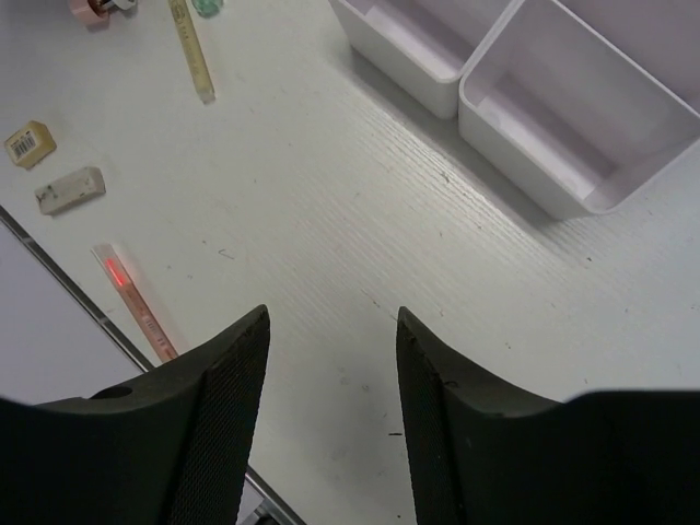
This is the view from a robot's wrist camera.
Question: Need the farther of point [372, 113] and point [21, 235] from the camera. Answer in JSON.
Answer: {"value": "point [21, 235]"}

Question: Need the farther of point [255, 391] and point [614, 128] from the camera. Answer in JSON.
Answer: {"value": "point [614, 128]"}

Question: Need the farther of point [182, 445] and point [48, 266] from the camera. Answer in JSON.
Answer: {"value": "point [48, 266]"}

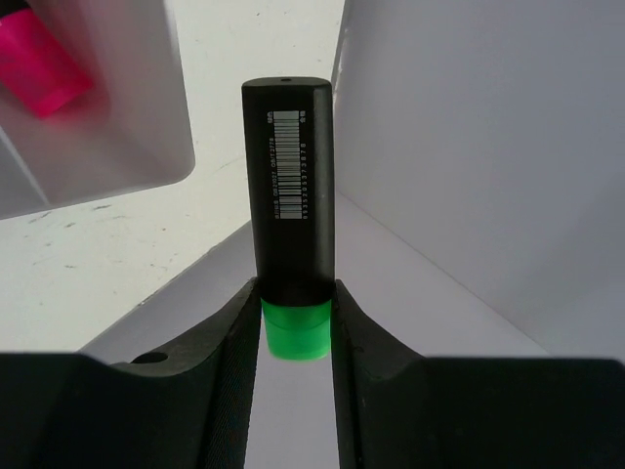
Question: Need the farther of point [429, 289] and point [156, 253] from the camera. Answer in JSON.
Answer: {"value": "point [429, 289]"}

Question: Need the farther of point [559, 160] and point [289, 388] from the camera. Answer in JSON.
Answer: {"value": "point [289, 388]"}

